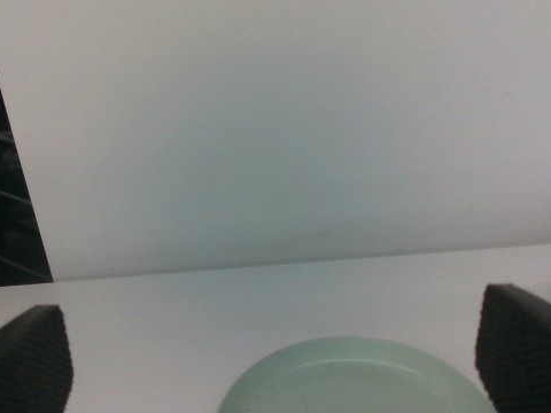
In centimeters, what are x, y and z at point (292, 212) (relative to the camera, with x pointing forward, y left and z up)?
(62.2, -2.0, -0.8)

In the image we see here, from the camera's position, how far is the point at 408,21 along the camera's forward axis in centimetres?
54.7

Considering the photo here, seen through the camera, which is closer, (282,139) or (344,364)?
(344,364)

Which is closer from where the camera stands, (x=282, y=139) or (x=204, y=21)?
(x=204, y=21)

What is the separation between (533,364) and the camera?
9.9 cm

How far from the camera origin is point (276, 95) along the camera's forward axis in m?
0.569

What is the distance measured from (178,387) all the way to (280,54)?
34.6 centimetres

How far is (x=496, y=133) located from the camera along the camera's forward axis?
0.597m

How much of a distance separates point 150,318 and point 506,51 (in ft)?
1.523

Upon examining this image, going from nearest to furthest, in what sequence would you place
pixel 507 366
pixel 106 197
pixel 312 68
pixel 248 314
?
pixel 507 366, pixel 248 314, pixel 312 68, pixel 106 197

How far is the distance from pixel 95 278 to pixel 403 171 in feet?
1.300

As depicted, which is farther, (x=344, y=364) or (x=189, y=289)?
(x=189, y=289)

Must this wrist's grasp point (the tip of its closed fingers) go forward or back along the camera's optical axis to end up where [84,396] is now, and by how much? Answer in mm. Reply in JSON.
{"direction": "forward", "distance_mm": 295}

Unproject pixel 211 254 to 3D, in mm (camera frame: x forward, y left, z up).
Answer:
(637, 79, -59)

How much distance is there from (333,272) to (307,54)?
0.779 ft

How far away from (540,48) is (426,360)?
1.196 feet

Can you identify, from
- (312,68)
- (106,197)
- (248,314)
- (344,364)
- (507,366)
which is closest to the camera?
(507,366)

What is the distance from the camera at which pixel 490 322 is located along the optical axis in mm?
115

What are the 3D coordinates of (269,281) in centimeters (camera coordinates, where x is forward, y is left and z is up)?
(56.7, 0.7, -8.2)

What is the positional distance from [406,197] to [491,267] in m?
0.122

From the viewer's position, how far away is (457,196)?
0.624 m

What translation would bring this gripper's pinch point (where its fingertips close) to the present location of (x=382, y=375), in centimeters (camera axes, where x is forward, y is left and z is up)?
(28.5, -8.3, -10.1)

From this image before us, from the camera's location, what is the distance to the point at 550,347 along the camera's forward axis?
0.309 ft

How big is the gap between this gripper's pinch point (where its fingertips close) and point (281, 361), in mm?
319

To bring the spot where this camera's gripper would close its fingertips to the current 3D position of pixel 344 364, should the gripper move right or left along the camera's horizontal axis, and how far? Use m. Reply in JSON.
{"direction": "right", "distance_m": 0.056}

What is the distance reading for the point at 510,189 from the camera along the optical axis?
0.624 metres

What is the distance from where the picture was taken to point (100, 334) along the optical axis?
49.4 centimetres
